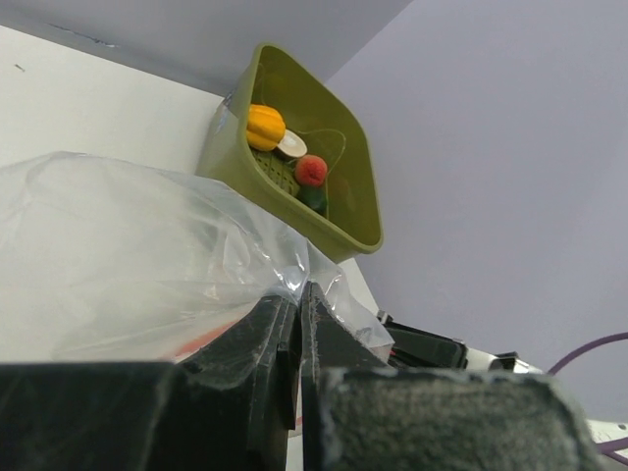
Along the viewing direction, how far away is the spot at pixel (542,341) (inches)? Approximately 28 in.
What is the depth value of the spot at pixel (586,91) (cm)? Looks like 67 cm.
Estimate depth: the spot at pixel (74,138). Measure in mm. 552 mm or so.
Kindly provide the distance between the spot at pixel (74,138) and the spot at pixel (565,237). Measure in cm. Straight line: 75 cm.
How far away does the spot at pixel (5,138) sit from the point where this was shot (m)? Close to 0.48 m.
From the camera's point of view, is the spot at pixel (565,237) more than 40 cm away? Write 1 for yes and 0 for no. 1
